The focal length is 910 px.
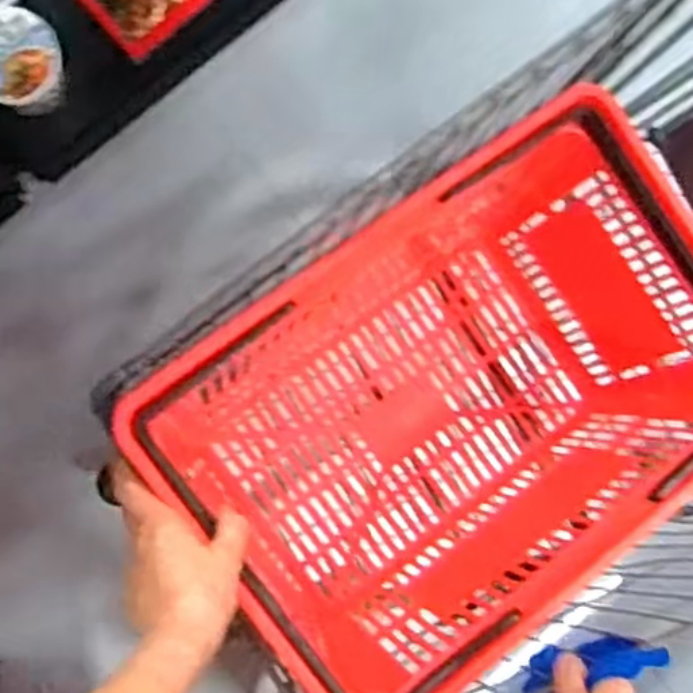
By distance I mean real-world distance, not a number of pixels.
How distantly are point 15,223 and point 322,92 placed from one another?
0.498m

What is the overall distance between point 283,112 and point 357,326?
23.39 inches

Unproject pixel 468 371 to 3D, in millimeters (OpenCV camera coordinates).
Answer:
(132, 29, 976)

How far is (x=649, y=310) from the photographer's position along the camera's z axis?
839 mm

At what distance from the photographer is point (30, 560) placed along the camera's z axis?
1.425 m

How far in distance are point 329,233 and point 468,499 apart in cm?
36.8

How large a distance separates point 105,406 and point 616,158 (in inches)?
18.41

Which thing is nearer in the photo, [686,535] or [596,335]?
[686,535]

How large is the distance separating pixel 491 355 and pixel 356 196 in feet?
1.074

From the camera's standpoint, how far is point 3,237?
4.382ft

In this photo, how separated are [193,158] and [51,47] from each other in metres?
0.265

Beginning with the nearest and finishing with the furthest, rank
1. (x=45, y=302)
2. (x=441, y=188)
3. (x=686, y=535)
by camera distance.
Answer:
(x=441, y=188)
(x=686, y=535)
(x=45, y=302)

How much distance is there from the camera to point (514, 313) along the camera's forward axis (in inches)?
39.03

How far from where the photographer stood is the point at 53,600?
1428mm

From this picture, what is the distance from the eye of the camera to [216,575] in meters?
0.622

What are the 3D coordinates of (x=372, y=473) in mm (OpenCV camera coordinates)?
(28, 134, 939)

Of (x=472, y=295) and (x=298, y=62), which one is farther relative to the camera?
(x=298, y=62)

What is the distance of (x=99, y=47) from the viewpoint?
1.300 metres

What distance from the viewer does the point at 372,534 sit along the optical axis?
0.930 meters

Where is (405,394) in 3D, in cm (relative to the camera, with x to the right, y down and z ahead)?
(6.3, 5.3, 96.1)

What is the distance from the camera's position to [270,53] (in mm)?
1392

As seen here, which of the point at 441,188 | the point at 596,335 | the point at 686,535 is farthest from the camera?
the point at 596,335

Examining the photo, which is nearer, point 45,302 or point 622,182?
point 622,182
